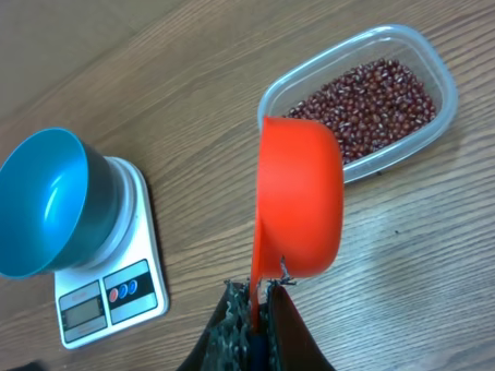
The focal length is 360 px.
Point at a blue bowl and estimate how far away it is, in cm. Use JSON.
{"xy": [51, 206], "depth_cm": 45.3}
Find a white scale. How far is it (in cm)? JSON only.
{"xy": [111, 296], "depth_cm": 40.5}
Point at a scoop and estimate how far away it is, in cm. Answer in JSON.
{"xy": [301, 168], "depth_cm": 9.6}
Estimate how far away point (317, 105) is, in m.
0.342
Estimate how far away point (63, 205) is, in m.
0.450
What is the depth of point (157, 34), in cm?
54.8
